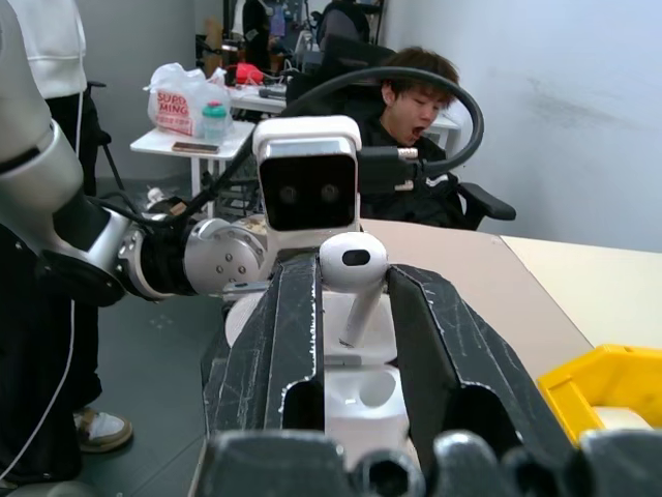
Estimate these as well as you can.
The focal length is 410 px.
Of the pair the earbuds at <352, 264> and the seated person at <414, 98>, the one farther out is the seated person.
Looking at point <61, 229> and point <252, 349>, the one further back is point <61, 229>.
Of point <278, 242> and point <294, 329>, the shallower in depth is point <294, 329>.
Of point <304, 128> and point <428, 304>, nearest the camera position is point <428, 304>.
